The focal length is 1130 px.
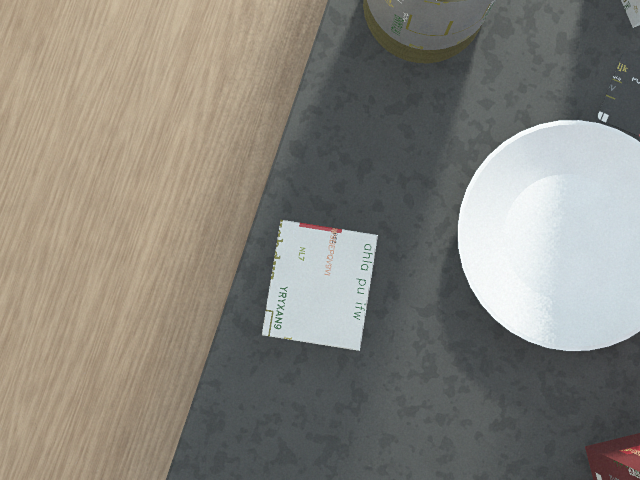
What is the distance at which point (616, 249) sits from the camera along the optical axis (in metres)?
0.795

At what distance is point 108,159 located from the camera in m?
1.632

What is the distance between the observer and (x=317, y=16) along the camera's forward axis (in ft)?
5.407

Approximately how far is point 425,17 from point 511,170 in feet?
0.487

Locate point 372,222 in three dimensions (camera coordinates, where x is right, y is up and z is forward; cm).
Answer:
(3.7, 1.2, 80.0)

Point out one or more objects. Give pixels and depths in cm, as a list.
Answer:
- box (320, 285): 76.7 cm

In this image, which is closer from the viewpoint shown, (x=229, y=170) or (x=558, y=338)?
(x=558, y=338)

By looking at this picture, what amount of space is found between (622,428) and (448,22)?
0.311 meters

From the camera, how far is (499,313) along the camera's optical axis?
2.535 ft

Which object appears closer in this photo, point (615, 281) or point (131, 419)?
point (615, 281)

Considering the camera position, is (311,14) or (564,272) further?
(311,14)

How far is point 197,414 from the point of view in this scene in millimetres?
790

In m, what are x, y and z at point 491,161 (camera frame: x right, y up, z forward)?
(0.118, 0.054, 0.780)

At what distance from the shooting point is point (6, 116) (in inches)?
64.40

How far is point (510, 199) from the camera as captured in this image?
0.796 metres

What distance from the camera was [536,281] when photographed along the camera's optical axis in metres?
0.793

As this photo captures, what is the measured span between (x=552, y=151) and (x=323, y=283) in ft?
0.610

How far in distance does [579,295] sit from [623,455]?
124 mm
